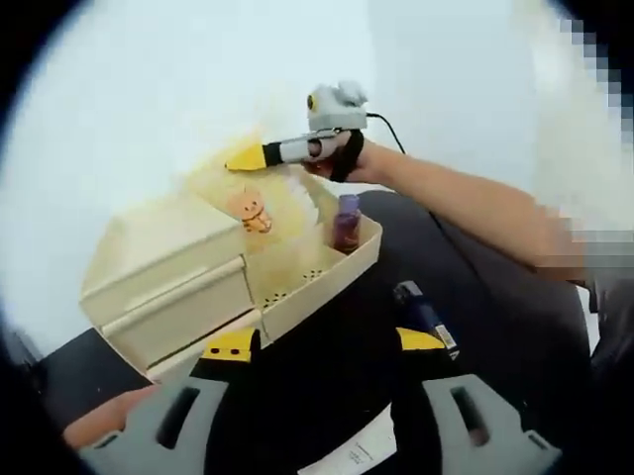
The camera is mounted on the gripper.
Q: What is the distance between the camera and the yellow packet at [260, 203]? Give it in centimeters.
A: 26.4 centimeters from the camera.
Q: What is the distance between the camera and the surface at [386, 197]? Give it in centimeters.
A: 63.0 centimeters from the camera.
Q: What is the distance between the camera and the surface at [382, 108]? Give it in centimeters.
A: 56.1 centimeters from the camera.
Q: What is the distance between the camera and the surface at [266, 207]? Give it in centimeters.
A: 27.1 centimeters from the camera.
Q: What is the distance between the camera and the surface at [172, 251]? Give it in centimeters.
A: 10.6 centimeters from the camera.
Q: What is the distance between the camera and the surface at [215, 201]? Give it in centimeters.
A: 24.1 centimeters from the camera.
